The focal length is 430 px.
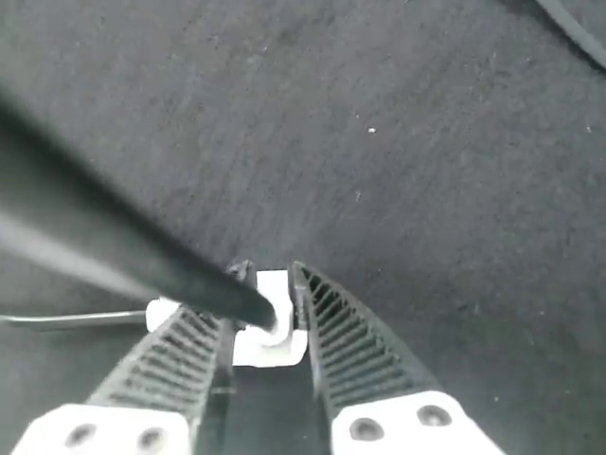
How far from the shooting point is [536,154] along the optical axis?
0.142 m

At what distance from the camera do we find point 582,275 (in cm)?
14.0

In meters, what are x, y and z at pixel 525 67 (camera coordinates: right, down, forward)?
(0.071, -0.053, 0.142)

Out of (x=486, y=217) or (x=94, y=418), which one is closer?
(x=94, y=418)

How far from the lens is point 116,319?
16.0 centimetres

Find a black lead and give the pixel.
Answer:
[141, 255]

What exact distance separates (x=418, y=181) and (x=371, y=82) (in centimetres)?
3.8

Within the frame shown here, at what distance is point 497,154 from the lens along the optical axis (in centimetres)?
14.3

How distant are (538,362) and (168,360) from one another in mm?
118

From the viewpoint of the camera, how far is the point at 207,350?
9.4cm

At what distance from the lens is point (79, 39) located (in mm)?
162

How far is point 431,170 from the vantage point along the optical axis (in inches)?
5.74

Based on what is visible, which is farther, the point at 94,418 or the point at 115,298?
the point at 115,298

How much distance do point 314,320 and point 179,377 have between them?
0.036 meters

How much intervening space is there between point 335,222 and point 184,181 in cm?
5.8

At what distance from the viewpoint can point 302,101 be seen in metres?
0.152

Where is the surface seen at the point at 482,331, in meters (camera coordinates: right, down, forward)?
(0.057, 0.035, 0.143)

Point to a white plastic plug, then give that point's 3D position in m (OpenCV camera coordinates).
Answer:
[273, 355], at (-0.011, 0.036, 0.121)

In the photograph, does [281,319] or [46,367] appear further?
[46,367]
